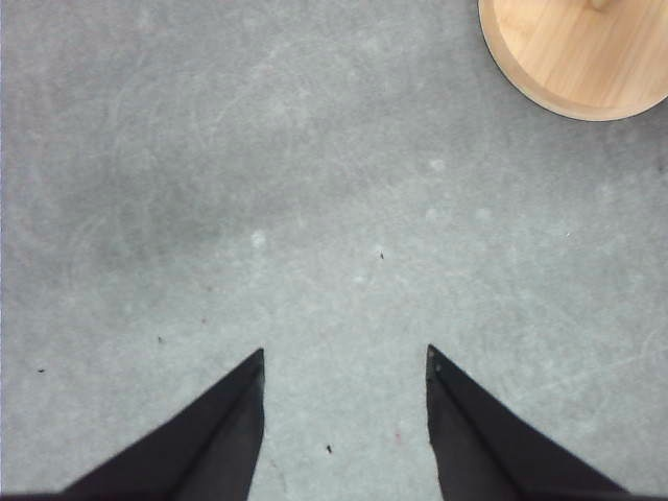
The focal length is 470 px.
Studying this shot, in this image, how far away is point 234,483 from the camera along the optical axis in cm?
9.5

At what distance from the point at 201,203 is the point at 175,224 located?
0.021 metres

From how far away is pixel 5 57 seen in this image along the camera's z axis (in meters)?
0.302

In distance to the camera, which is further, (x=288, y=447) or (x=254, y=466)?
(x=288, y=447)

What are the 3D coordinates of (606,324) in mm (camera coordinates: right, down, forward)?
(170, 49, 312)

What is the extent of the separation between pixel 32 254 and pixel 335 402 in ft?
0.689

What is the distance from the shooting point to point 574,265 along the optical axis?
0.313 m

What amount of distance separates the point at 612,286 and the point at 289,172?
8.82 inches

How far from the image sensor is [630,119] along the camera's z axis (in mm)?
320

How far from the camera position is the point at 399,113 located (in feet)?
1.025

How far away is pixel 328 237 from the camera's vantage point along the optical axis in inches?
12.04

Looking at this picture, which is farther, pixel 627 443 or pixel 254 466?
pixel 627 443

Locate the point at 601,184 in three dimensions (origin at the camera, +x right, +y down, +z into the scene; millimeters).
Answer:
(169, -44, 317)

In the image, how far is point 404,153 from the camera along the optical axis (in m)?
0.311

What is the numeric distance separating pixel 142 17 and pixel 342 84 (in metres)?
0.136

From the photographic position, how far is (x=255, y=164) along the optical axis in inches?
12.05

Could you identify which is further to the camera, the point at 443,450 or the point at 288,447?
the point at 288,447

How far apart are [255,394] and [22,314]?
0.858 feet

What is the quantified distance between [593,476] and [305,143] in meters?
0.265

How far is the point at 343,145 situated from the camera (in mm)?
309

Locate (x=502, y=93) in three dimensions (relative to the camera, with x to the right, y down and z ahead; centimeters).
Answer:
(10.3, -10.4, 31.7)
